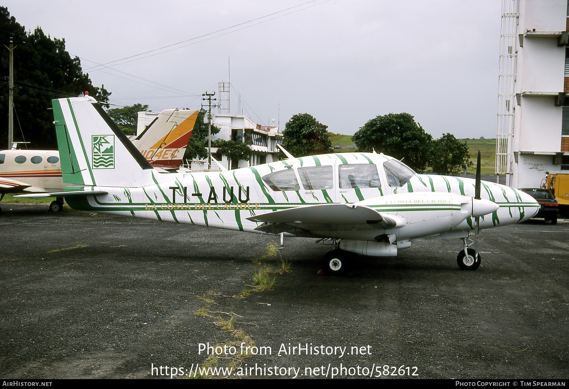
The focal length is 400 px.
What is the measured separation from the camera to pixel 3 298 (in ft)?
20.2

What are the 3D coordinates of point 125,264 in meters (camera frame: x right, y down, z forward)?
(-3.39, 1.49, 8.54)

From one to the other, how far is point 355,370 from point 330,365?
0.85 ft

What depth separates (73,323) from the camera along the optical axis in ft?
17.1

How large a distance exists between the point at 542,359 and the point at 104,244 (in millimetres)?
9880

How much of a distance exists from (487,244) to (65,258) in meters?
11.1

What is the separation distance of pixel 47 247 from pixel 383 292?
839 cm

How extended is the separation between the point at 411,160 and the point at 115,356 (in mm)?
22931

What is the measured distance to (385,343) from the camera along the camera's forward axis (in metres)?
4.70

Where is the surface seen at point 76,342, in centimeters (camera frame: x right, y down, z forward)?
(-241, 171, 463)

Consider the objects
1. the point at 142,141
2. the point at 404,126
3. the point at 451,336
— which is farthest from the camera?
the point at 404,126

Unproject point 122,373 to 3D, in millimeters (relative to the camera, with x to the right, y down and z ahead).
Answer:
(-1571, 1736, 3885)

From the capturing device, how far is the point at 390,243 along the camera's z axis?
25.3 feet

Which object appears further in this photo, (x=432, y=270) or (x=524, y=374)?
(x=432, y=270)

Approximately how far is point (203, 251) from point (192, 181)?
204 cm

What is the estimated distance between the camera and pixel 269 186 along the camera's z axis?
8.56 metres

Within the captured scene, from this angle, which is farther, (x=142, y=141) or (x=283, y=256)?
(x=142, y=141)

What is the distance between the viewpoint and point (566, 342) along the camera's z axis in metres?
4.74

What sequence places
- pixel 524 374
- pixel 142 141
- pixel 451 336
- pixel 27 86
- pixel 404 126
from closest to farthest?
pixel 524 374 → pixel 451 336 → pixel 142 141 → pixel 404 126 → pixel 27 86

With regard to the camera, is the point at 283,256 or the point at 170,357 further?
the point at 283,256

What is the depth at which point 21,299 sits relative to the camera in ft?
20.2

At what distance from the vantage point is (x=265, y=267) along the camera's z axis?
8.35 m

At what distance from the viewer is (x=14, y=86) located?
114 ft
